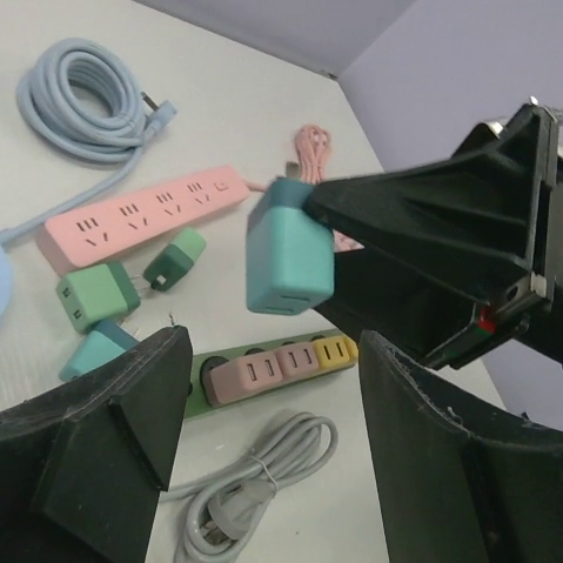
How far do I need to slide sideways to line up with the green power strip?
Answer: 6.3 cm left.
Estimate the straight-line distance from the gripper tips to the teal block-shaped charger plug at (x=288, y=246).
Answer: 3.5 cm.
